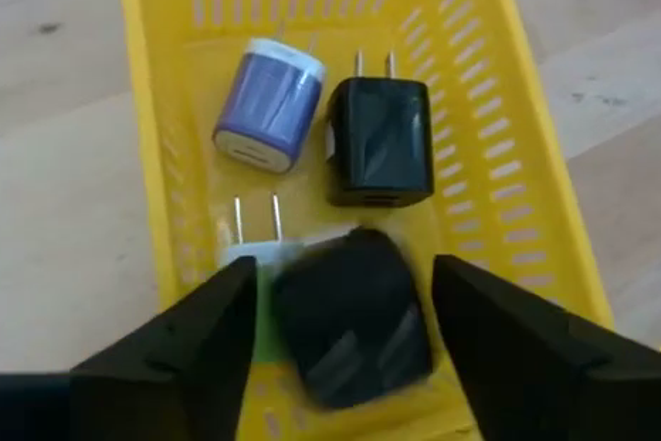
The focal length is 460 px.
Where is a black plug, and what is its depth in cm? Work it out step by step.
Location: (382, 143)
Endpoints: (328, 129), (430, 129)
Apparent span = 430 - 328 = 102 px
Physical span ≈ 3.4 cm
Distance = focal length * physical span / apparent span = 460 * 3.4 / 102 = 15.3 cm
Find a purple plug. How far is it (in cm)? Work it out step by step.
Location: (267, 104)
Endpoints: (248, 164), (293, 49)
Apparent span = sqrt((293 - 248)^2 + (164 - 49)^2) = 123 px
Physical span ≈ 4.2 cm
Distance = focal length * physical span / apparent span = 460 * 4.2 / 123 = 15.7 cm
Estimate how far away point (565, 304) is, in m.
0.132
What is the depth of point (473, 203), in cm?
16.2
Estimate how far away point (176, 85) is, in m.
0.150
